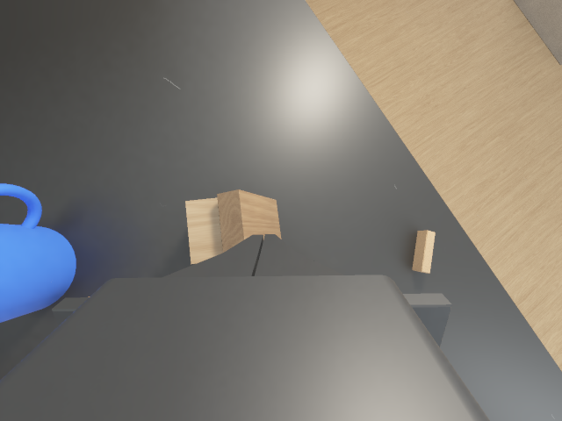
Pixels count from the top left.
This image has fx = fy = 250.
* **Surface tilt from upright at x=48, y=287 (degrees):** 0°
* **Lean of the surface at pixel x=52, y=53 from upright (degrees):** 90°
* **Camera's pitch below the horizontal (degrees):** 80°
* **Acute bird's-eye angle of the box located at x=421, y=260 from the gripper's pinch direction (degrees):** 76°
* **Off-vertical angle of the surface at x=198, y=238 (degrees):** 90°
